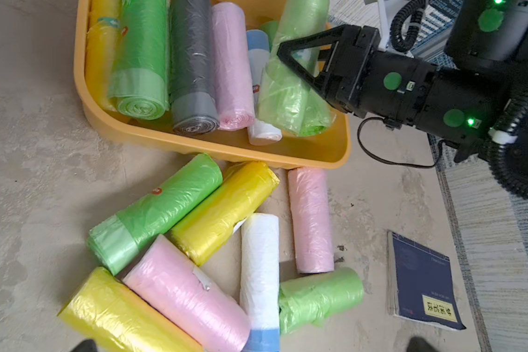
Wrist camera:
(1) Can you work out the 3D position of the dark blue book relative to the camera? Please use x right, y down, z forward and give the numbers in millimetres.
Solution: (294, 192, 543)
